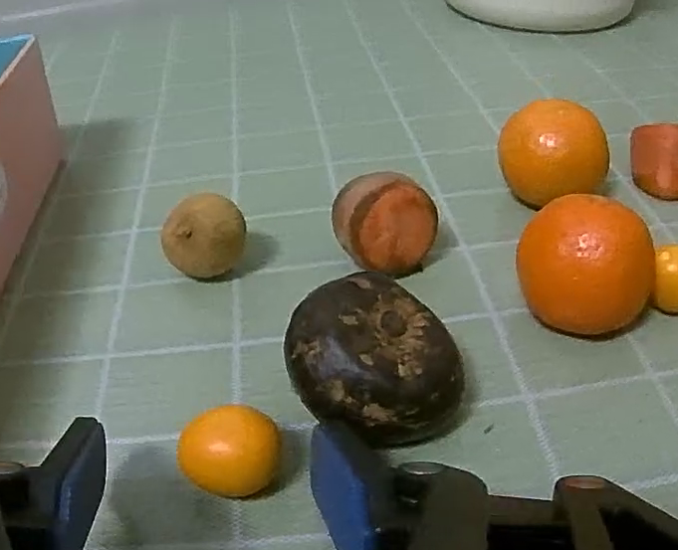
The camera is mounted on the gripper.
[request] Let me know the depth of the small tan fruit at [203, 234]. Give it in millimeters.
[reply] Roughly 219mm
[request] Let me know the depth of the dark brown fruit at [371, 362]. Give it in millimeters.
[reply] Roughly 164mm
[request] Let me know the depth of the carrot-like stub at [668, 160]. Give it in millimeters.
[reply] Roughly 255mm
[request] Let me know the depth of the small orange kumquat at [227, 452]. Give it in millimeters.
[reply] Roughly 155mm
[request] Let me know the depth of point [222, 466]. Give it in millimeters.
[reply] Roughly 155mm
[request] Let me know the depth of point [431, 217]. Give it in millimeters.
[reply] Roughly 222mm
